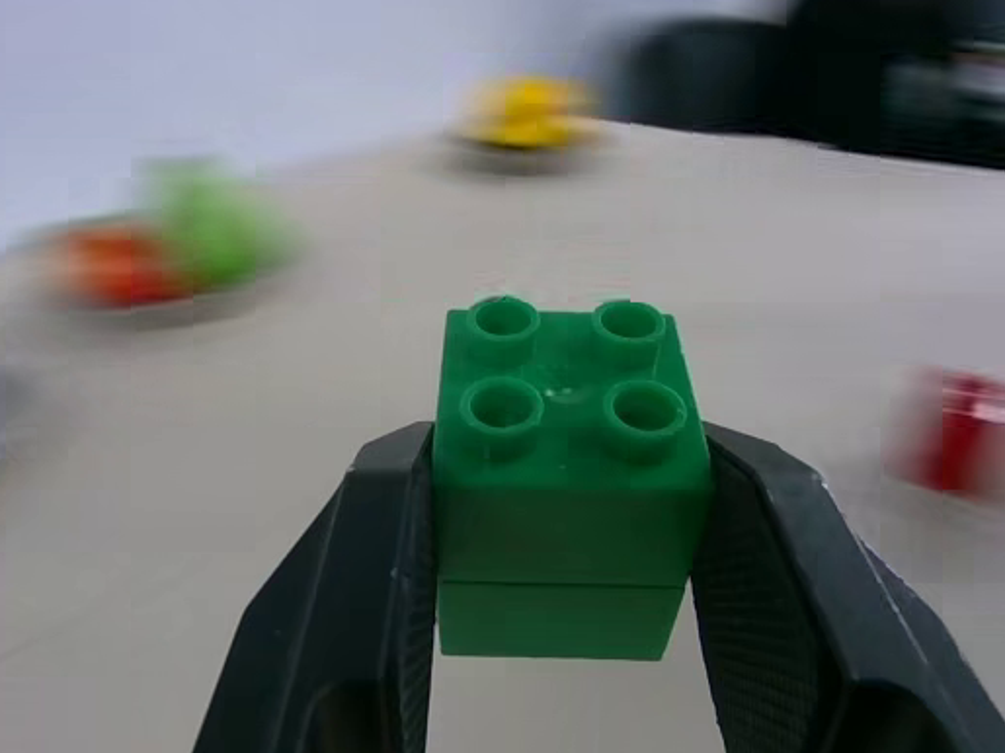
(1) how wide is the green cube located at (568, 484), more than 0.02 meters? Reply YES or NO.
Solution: YES
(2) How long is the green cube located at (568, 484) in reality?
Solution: 0.048 meters
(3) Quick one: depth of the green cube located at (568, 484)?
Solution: 0.084 meters
